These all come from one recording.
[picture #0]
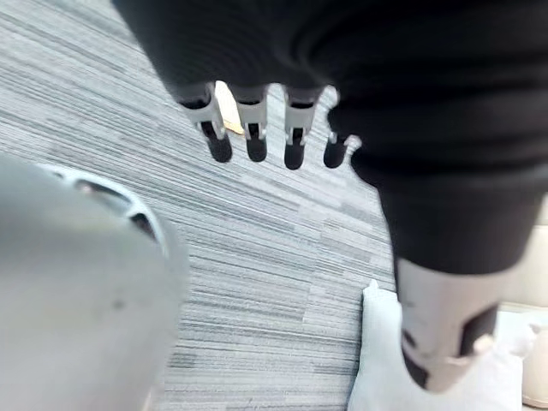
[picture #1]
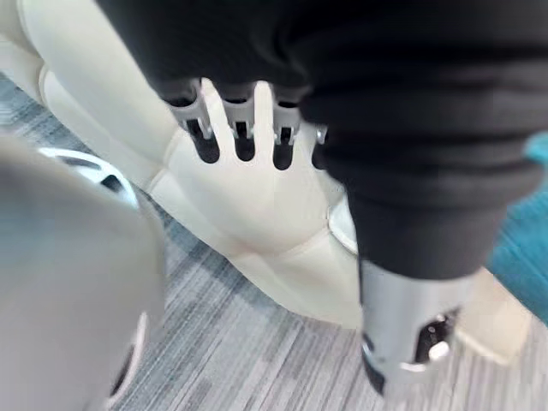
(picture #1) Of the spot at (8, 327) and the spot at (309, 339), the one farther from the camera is the spot at (309, 339).
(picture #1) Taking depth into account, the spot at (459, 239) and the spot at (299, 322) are 69.4 centimeters apart.
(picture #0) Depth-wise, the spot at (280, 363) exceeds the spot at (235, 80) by 50.4 centimeters.
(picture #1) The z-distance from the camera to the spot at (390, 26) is 4.3 centimeters.
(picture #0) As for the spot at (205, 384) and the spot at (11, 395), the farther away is the spot at (205, 384).
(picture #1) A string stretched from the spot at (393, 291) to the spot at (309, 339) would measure 70.3 centimeters.
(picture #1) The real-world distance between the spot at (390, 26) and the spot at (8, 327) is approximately 15.2 centimeters.
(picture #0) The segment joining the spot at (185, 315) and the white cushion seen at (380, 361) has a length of 47.8 centimeters.
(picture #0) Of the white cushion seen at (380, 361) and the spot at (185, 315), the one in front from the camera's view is the spot at (185, 315).
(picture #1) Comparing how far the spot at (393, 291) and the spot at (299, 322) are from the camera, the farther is the spot at (299, 322).
